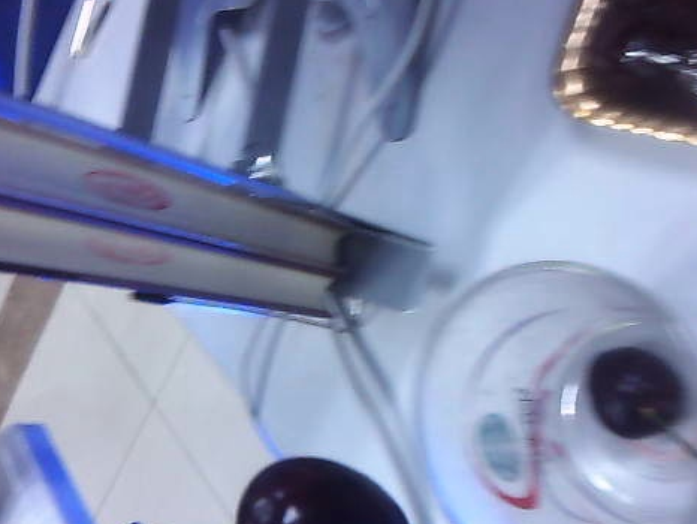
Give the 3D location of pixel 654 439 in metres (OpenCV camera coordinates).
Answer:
(0.100, 0.058, 0.216)

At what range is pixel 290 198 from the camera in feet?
0.824

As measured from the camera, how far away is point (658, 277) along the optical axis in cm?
23.9

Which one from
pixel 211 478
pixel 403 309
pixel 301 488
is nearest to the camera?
pixel 301 488

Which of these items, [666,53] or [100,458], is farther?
[100,458]

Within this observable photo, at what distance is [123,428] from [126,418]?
29 millimetres

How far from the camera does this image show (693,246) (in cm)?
23.3

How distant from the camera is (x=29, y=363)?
2.123 meters

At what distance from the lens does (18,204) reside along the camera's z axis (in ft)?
0.672

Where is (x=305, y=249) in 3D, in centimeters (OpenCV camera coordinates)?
(-1.8, -0.5, 28.4)

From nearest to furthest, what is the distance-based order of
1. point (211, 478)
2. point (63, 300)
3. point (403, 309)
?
point (403, 309) → point (211, 478) → point (63, 300)

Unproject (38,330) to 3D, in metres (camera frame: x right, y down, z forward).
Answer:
(-0.928, 0.206, 2.098)

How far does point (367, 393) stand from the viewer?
1.039 ft

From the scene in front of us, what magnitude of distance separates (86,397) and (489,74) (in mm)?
1827

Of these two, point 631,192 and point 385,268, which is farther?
point 385,268

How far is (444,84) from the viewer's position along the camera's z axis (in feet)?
1.039

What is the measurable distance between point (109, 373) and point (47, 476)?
1415mm

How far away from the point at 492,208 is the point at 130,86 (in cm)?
21.8

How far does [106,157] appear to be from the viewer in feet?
0.716

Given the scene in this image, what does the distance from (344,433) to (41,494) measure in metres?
0.272

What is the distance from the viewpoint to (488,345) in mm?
217

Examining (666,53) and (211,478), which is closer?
(666,53)

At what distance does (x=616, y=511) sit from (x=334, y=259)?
0.148 meters
